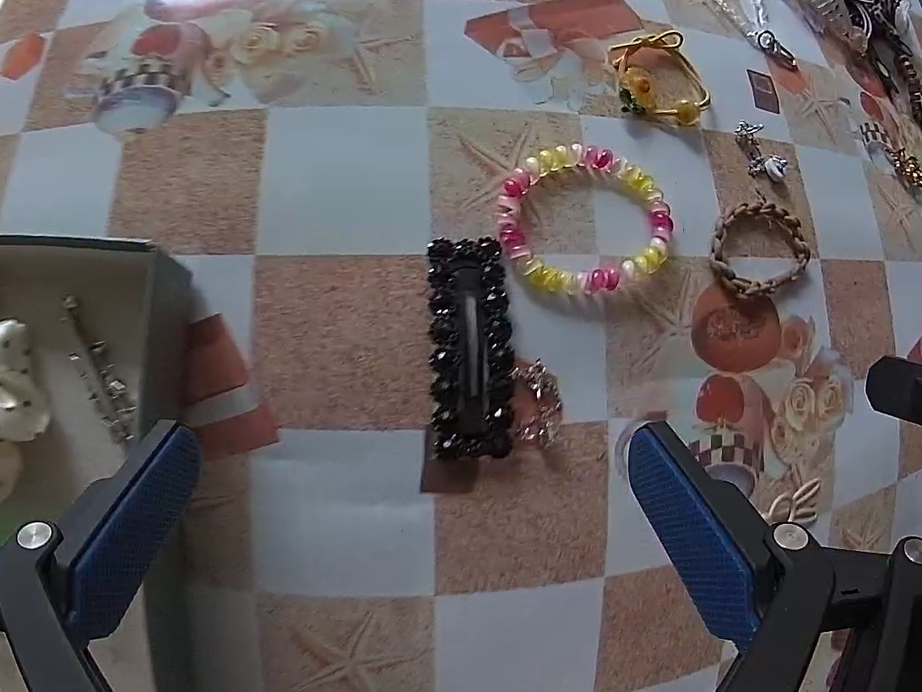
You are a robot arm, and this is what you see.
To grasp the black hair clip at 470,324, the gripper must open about 3 centimeters.
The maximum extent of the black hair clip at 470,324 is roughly 8 centimeters.
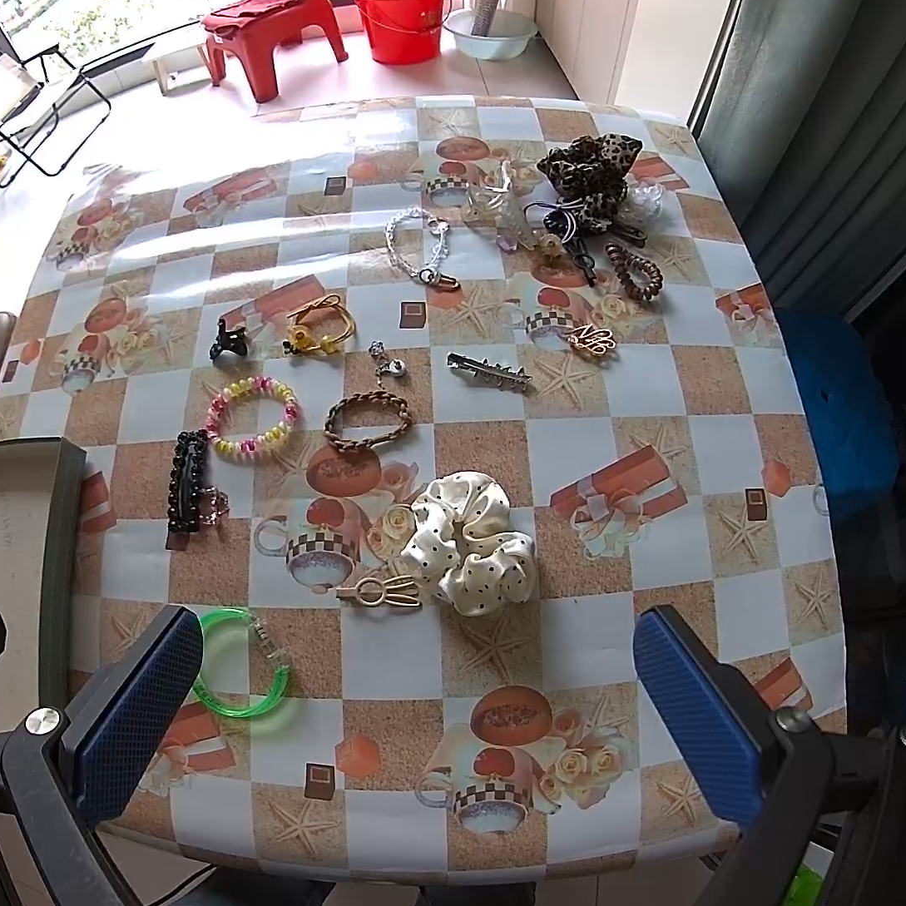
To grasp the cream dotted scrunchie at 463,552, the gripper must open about 7 centimeters.
